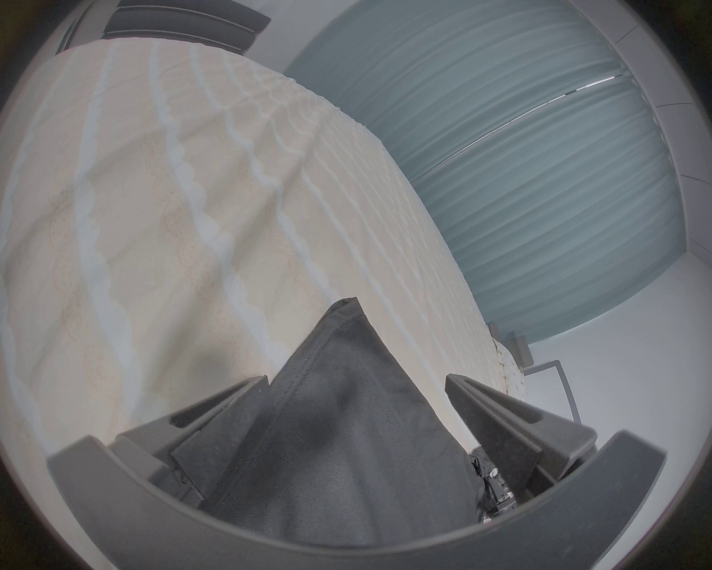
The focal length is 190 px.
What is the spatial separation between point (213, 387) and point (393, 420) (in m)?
0.153

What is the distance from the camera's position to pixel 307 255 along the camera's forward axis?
0.560 feet

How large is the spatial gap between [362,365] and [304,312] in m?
0.067

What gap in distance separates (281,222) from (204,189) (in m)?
0.069

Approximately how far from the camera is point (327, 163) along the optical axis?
28.5 cm

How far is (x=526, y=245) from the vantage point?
1071 millimetres

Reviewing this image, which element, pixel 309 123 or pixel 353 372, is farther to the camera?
pixel 309 123

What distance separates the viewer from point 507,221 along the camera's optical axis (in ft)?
3.535

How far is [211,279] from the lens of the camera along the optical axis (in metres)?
0.098

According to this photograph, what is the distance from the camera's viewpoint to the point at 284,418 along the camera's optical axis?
9.5cm

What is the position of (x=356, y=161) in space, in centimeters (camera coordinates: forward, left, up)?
(40.7, -0.5, 28.7)

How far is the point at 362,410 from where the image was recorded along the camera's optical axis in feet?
0.446

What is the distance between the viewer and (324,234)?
0.664 feet

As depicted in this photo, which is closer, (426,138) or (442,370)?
(442,370)

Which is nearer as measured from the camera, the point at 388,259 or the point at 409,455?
the point at 409,455

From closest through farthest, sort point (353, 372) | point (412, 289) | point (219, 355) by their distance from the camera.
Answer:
point (219, 355) < point (353, 372) < point (412, 289)

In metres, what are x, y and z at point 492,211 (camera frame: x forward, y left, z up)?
(1.101, -0.944, 0.499)

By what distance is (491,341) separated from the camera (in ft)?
3.528

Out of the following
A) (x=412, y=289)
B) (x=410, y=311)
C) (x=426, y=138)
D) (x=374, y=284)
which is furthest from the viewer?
(x=426, y=138)

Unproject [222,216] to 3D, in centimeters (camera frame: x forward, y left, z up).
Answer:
(11.6, 9.3, 4.8)

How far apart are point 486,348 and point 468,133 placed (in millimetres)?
1311

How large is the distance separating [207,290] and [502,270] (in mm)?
1647

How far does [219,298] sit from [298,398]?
3.02 inches
